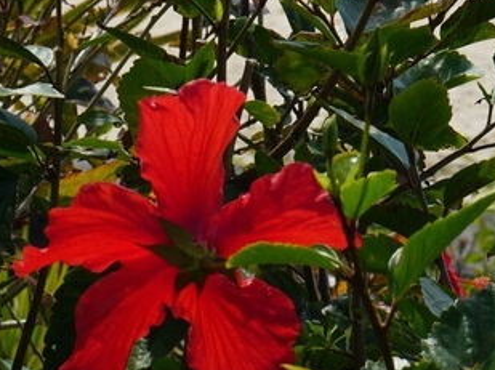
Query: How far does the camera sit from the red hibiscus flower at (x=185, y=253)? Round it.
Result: 36 inches.
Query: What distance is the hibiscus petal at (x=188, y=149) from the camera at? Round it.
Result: 36 inches.
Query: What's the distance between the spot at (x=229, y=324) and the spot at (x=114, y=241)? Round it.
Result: 2 inches.
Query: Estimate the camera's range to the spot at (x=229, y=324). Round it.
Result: 36 inches.
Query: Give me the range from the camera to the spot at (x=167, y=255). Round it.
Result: 36 inches.
